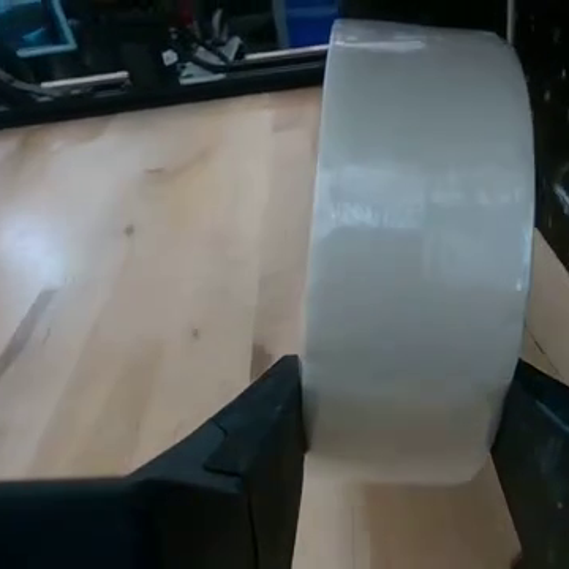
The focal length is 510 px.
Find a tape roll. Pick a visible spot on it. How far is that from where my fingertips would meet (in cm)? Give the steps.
Where the fingertips would meet: at (395, 374), depth ≈ 10.9 cm
Tape roll: at (424, 206), depth ≈ 8.3 cm
Forward = object depth - fingertip depth = 8.3 - 10.9 = -2.6 cm
Right of the fingertips ≈ 0.2 cm
Down from the fingertips ≈ -3.2 cm
Distance = √(forward² + right² + down²) = √((-2.6)² + 0.2² + (-3.2)²) = 4.1 cm
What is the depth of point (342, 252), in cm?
8.2
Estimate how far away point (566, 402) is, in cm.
8.2
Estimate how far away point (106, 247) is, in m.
0.344
